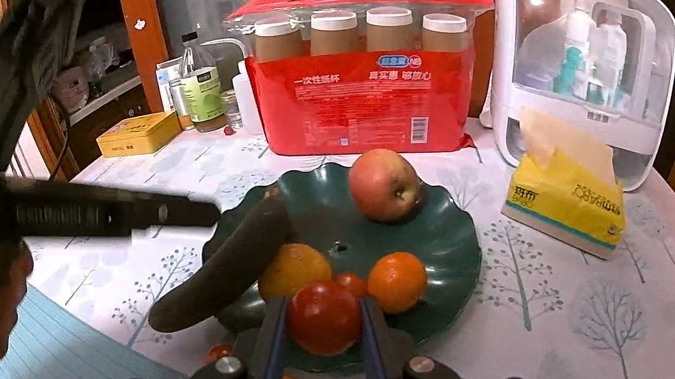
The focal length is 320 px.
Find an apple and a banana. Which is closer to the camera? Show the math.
Apple: at (385, 185), depth: about 28.0 cm
Banana: at (222, 269), depth: about 20.9 cm
Comparison: 20.9 < 28.0
Closer: banana
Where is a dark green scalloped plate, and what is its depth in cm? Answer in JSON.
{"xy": [448, 227], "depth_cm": 28.7}
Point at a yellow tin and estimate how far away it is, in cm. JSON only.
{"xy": [138, 132], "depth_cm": 53.3}
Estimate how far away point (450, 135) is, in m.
0.403
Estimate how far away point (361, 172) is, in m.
0.296
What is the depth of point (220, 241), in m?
0.295
